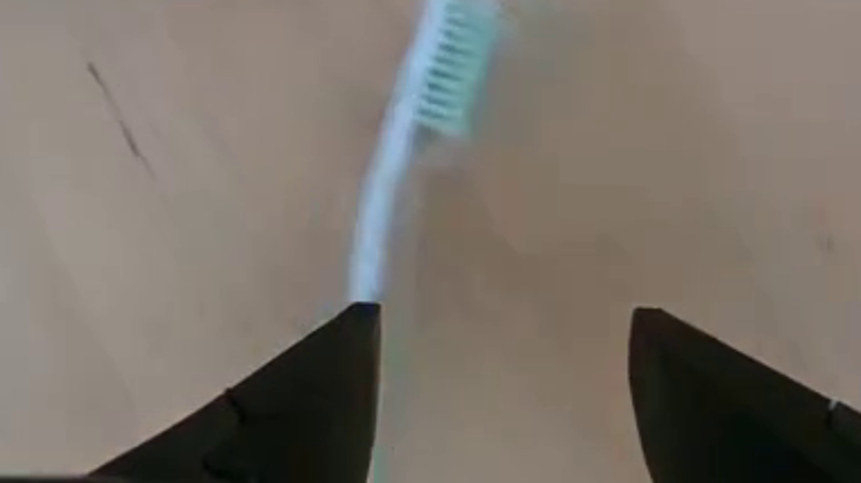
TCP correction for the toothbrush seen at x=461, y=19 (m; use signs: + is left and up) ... [0.005, 0.040]
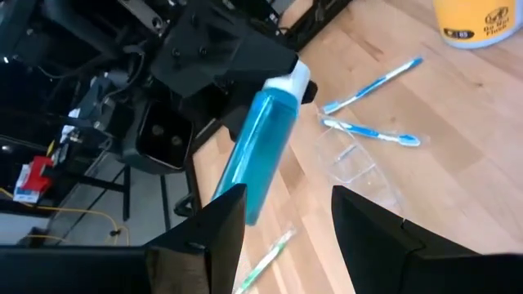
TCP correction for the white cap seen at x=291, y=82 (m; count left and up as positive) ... [-0.004, 0.041]
